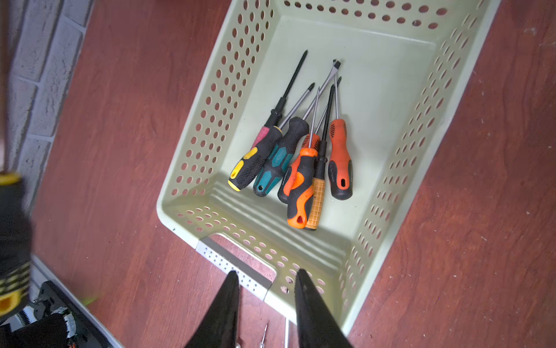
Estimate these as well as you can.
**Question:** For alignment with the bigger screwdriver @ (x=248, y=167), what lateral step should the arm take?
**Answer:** Roughly 0.027 metres left.

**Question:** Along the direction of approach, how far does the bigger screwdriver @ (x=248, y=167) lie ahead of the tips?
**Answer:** 0.138 metres forward.

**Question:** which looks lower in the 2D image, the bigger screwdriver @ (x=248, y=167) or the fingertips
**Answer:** The fingertips are lower in the 2D image.

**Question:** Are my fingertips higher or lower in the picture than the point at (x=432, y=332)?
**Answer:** In the picture, the fingertips appear higher than the point at (x=432, y=332).

